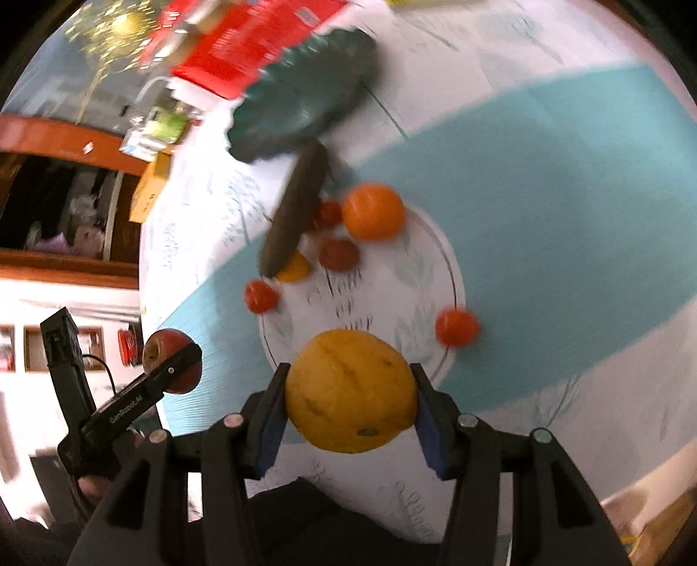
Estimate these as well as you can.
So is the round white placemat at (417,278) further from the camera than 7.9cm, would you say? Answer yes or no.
yes
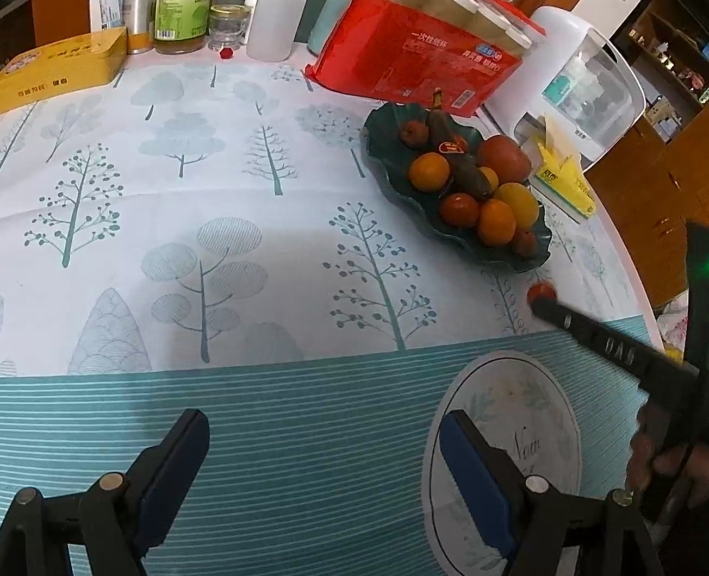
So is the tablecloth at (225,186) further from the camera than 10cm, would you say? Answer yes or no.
yes
